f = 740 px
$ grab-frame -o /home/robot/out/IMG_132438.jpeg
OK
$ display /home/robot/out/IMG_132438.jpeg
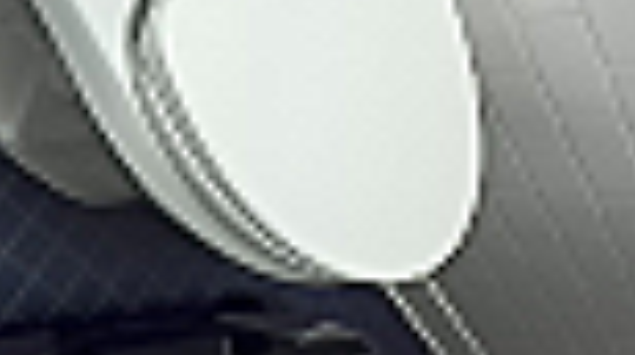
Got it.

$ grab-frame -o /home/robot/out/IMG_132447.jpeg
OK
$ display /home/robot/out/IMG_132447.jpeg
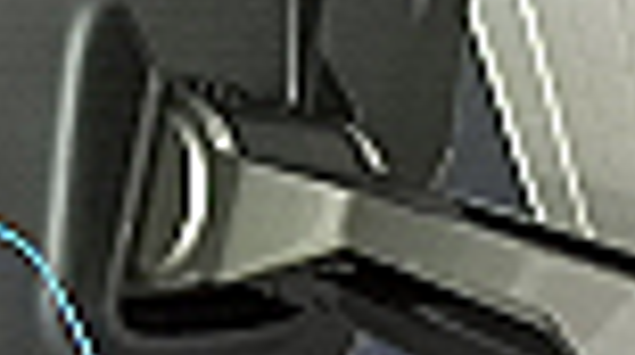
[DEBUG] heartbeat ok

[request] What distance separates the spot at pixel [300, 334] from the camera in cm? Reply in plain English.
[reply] The camera is separated from the spot at pixel [300, 334] by 58.7 cm.
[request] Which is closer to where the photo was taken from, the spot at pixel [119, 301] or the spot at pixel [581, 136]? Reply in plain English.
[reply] Checking the spot at pixel [119, 301] against the spot at pixel [581, 136], the one with less depth is the spot at pixel [119, 301].
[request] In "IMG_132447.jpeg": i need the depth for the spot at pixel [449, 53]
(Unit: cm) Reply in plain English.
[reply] The z-distance from the camera to the spot at pixel [449, 53] is 74.7 cm.
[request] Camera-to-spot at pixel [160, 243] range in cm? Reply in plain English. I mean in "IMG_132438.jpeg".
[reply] The distance between the camera and the spot at pixel [160, 243] comes out to 110.6 cm.
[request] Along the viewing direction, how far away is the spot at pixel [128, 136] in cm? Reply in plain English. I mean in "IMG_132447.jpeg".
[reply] The image puts the spot at pixel [128, 136] at a depth of 47.0 cm.
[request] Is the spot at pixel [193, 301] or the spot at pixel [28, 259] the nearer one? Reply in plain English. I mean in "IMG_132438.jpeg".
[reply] For the spot at pixel [193, 301] versus the spot at pixel [28, 259], closer to the camera is the spot at pixel [28, 259].
